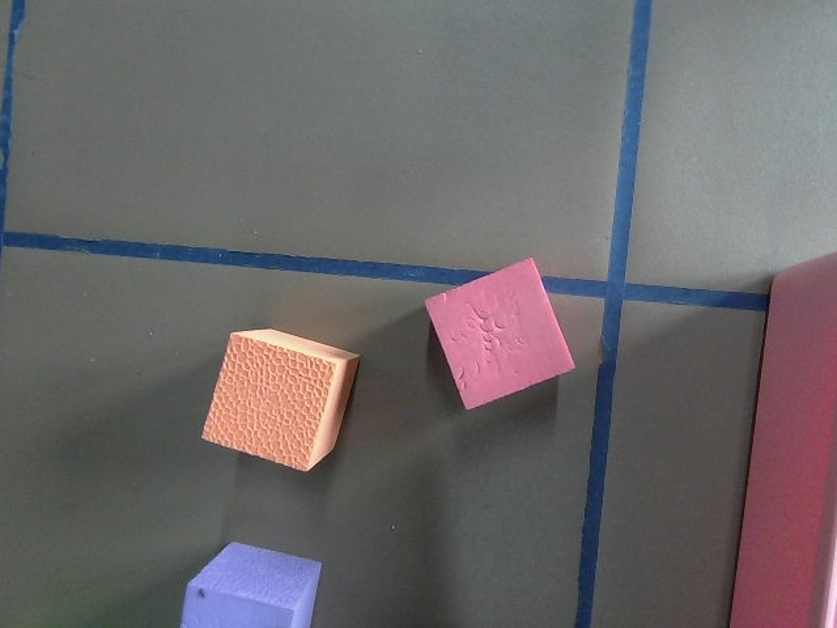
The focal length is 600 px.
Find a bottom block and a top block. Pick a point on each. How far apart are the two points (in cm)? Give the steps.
Bottom block: pixel (251, 588), depth ≈ 33.3 cm
Top block: pixel (495, 323), depth ≈ 31.0 cm
Gap across the image ≈ 19.6 cm
Depth gap = 33.3 − 31.0 = 2.3 cm
Distance = √(gap across the image² + depth gap²) = √(19.6² + 2.3²) = 19.7 cm
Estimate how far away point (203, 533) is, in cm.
38.5
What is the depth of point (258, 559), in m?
0.367
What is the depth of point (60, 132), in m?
0.393
